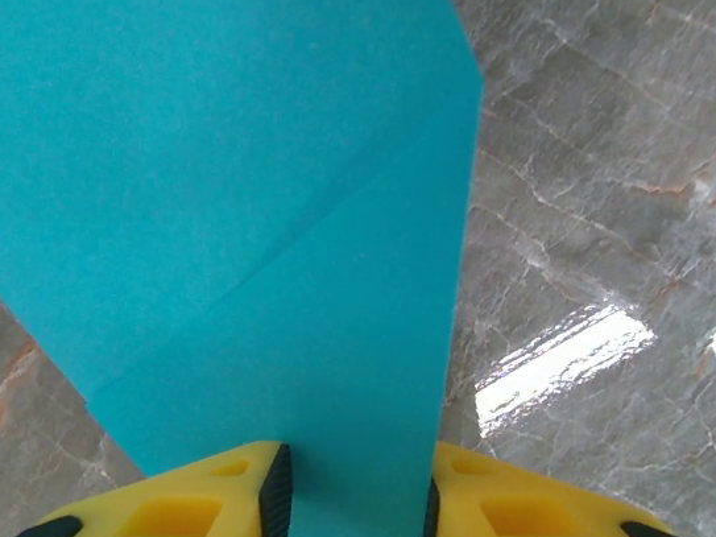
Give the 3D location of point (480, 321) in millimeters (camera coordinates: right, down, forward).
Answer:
(25, 11, 106)

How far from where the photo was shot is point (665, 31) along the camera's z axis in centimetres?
10.2

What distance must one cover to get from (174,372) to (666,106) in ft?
0.360

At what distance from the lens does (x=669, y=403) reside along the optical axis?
109mm

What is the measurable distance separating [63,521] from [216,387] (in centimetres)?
3.7

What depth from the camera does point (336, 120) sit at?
9.1 cm

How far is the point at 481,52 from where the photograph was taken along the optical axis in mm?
101

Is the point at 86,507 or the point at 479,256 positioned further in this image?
the point at 479,256

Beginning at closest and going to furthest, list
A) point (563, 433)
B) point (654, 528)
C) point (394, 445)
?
point (654, 528) → point (394, 445) → point (563, 433)

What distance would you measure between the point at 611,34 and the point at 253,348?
9.1 centimetres

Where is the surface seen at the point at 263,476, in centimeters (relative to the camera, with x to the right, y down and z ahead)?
(-1.4, 3.0, 7.5)

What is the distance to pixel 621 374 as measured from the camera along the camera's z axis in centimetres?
10.8

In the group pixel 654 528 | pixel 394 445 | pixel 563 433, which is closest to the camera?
pixel 654 528

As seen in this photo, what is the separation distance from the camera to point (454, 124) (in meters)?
0.091

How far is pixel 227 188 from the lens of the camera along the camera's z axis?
0.095 m

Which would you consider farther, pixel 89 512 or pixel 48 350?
pixel 48 350

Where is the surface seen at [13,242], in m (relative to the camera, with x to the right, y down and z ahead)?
(-0.068, -0.005, 0.099)

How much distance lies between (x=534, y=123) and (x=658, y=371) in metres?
0.057

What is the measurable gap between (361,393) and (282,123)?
0.049 meters

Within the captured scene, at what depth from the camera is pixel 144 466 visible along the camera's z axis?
4.15 inches

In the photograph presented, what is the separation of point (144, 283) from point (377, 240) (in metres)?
0.047

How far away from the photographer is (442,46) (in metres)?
0.091

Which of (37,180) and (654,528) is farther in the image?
(37,180)
